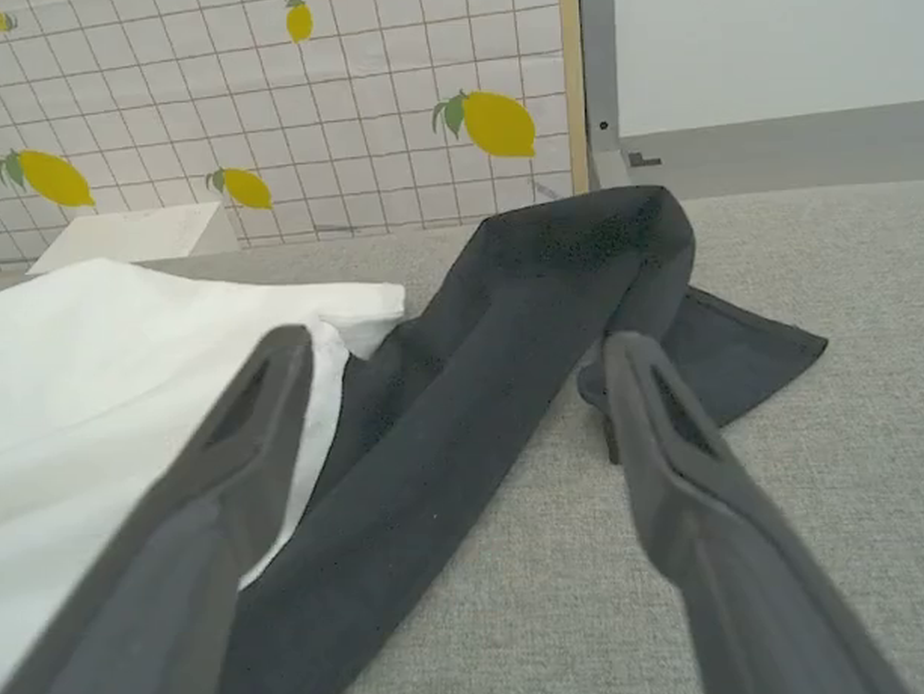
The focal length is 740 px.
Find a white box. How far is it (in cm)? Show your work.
Position in the image: (136, 237)
Opposite edges: (49, 246), (231, 225)
Apparent size = sqrt((231 - 49)^2 + (246 - 225)^2) = 183 px
True size ≈ 24.2 cm
Depth = focal length * true size / apparent size = 740 * 24.2 / 183 = 97.9 cm
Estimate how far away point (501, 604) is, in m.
0.219
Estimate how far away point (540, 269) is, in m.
0.306
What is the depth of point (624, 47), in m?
0.958
